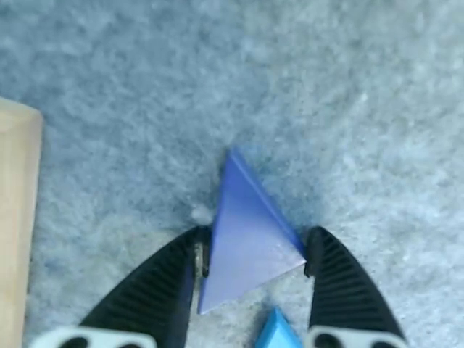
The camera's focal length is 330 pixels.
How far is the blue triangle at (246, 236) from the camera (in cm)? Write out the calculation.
Physical size ≈ 3.1 cm
Opposite edges: (212, 230), (303, 247)
Size in pixels = √((303 - 212)² + (247 - 230)²) = 93 px
Depth = focal length · physical size / size in pixels = 330 · 3.1 / 93 = 11.0 cm
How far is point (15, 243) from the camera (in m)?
0.109
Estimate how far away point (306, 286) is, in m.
0.124
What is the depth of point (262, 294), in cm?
12.7
